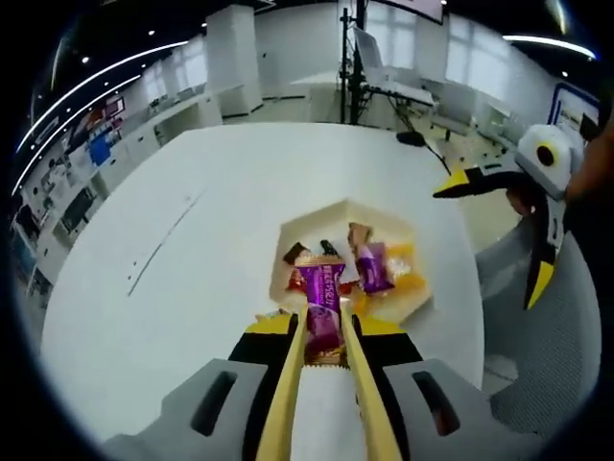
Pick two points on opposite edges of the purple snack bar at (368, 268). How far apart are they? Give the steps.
True span ≈ 3.4 cm
Opposite edges: (358, 271), (385, 265)
Span in the image = sqrt((385 - 358)^2 + (271 - 265)^2) = 28 px
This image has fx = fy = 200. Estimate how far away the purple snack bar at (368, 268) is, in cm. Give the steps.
Distance from the camera = focal length * true span / span in the image = 200 * 3.4 / 28 = 24.3 cm
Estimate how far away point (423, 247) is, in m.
0.296
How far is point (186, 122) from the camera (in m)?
2.161
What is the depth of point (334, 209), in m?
0.322
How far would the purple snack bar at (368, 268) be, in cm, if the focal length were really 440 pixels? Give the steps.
Distance from the camera = focal length * true span / span in the image = 440 * 3.4 / 28 = 53.4 cm
